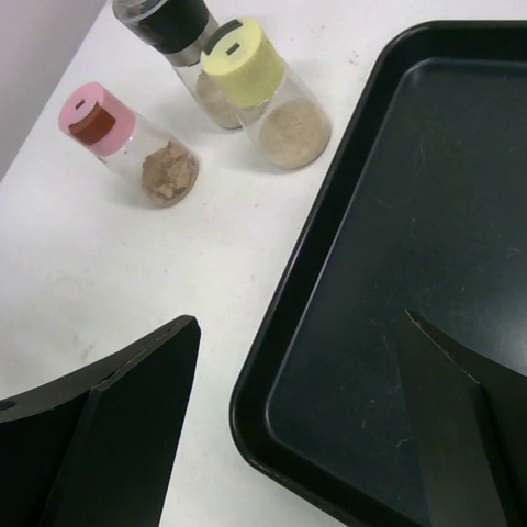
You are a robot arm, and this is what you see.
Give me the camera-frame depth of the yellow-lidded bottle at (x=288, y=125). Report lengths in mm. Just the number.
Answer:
318
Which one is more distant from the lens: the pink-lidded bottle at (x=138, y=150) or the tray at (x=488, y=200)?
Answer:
pink-lidded bottle
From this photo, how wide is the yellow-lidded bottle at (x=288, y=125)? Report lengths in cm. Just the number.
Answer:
4.8
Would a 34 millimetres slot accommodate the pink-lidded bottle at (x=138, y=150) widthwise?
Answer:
No.
